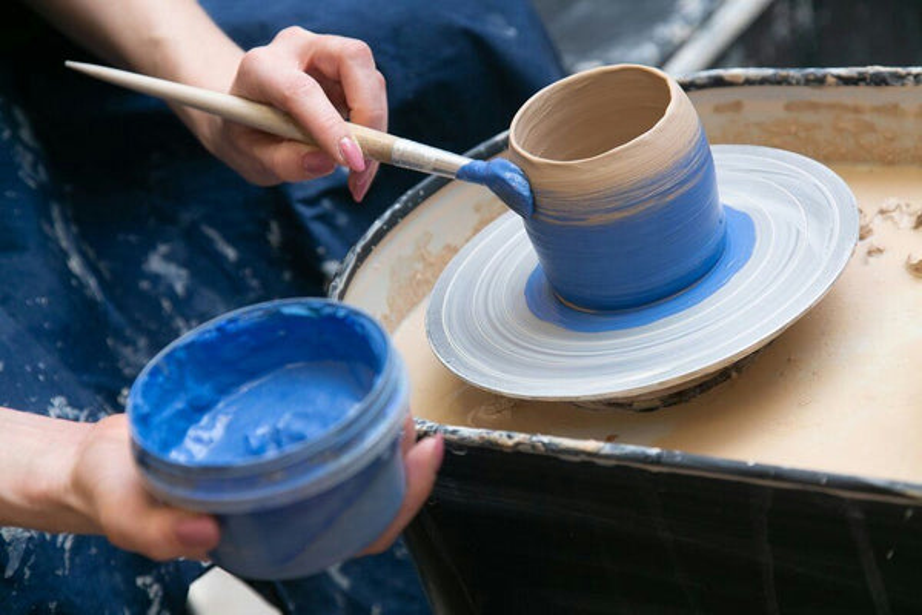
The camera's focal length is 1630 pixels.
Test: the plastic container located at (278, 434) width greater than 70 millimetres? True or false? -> True.
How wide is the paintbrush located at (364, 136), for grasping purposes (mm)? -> 20 millimetres.
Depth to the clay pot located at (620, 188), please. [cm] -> 73.6 centimetres.
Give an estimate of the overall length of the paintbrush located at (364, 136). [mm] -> 229 millimetres.
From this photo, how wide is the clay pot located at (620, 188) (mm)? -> 110 millimetres.
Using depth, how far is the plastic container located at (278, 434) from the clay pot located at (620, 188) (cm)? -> 20.1 centimetres.
